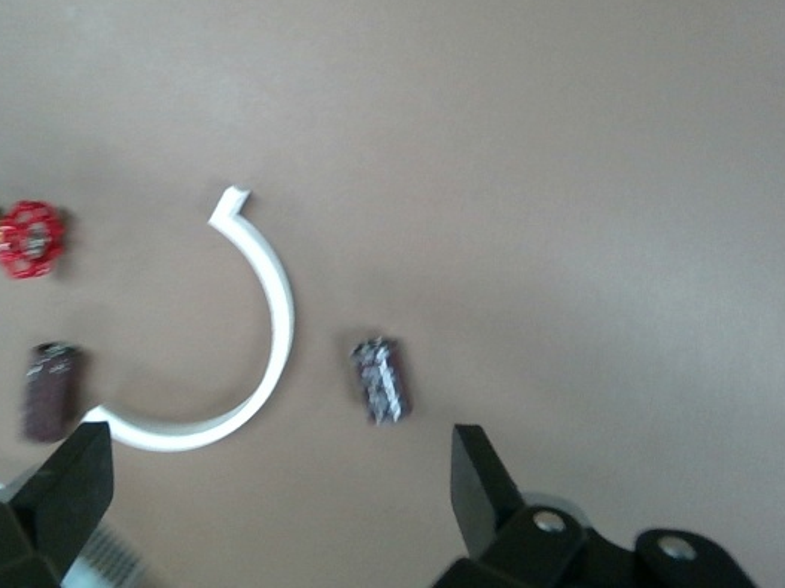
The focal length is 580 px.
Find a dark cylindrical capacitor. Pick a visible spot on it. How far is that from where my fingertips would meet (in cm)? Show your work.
Where the fingertips would meet: at (281, 455), depth ≈ 16.4 cm
Dark cylindrical capacitor: at (377, 360), depth ≈ 36.3 cm
Ahead = object depth − fingertip depth = 36.3 − 16.4 = 19.9 cm
Right of the fingertips ≈ 4.8 cm
Down from the fingertips ≈ 1.6 cm
Distance = √(ahead² + right² + down²) = √(19.9² + 4.8² + 1.6²) = 20.5 cm
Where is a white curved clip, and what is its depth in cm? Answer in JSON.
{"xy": [142, 432], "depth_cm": 37.6}
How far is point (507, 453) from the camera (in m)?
0.375
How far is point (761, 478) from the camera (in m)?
0.360
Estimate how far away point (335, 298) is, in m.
0.379
